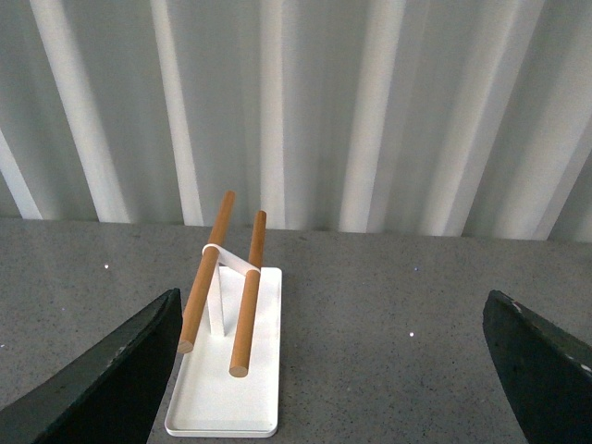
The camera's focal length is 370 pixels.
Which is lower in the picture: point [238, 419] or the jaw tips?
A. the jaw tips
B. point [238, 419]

B.

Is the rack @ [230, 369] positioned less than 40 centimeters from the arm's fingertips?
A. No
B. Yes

B.

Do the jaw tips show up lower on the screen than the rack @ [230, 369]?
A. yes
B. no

B.

